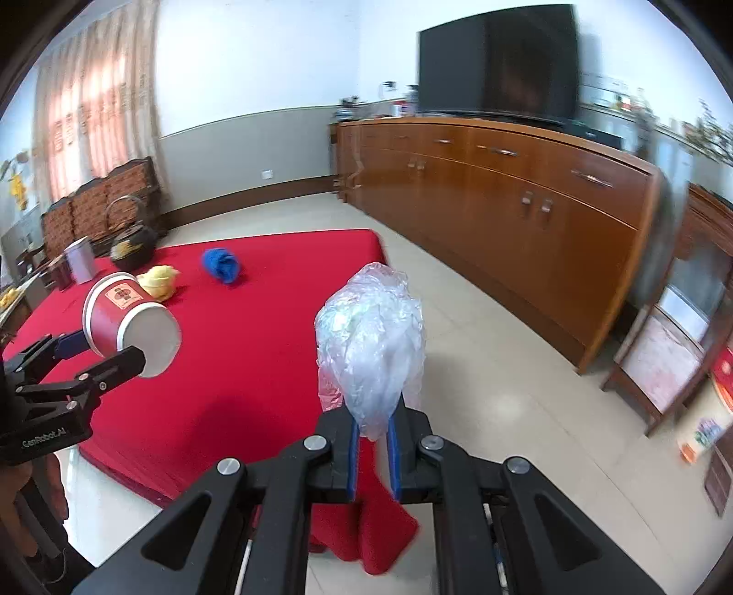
<question>What depth would a depth sensor at the camera report for the surface at (548, 253)? Report lengths in cm.</question>
<answer>83.6 centimeters</answer>
<question>Please report the distance between the lens and the surface at (438, 472). Report lengths in cm.</question>
<answer>6.9 centimeters</answer>
<question>Determine whether the surface at (360, 484) or the surface at (338, 128) is closer to the camera.</question>
<answer>the surface at (360, 484)</answer>
<question>Which is at a greater distance from the camera, the surface at (588, 213) or the surface at (238, 95)?</question>
<answer>the surface at (238, 95)</answer>
<question>The surface at (412, 234) — depth? Report lengths in cm.</question>
<answer>161.0 centimeters</answer>
